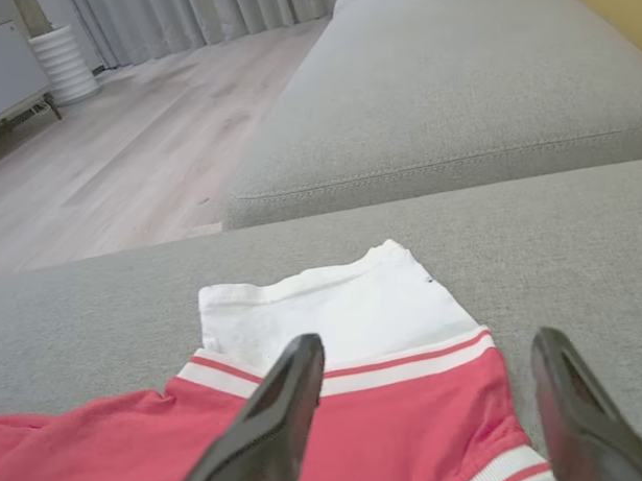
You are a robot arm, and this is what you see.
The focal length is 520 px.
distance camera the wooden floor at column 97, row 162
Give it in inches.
About 85.1 in.
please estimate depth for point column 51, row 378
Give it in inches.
About 13.0 in.
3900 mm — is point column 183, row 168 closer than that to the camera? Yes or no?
Yes.
